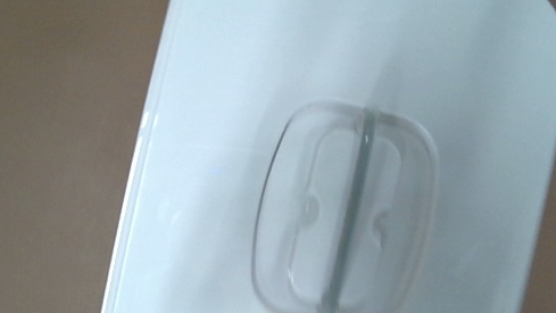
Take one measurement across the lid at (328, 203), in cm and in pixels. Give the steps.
Real size ≈ 24.9 cm
Edges: (134, 161), (532, 248)
Size in the image = √((532 - 134)² + (248 - 161)²) = 407 px
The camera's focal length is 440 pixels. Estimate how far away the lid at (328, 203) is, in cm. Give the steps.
Depth = focal length · real size / size in the image = 440 · 24.9 / 407 = 26.9 cm
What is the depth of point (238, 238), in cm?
24.9
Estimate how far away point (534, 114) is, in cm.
27.5
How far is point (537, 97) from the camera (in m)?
0.274
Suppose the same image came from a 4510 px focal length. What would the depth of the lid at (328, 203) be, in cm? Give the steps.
Depth = focal length · real size / size in the image = 4510 · 24.9 / 407 = 275.9 cm
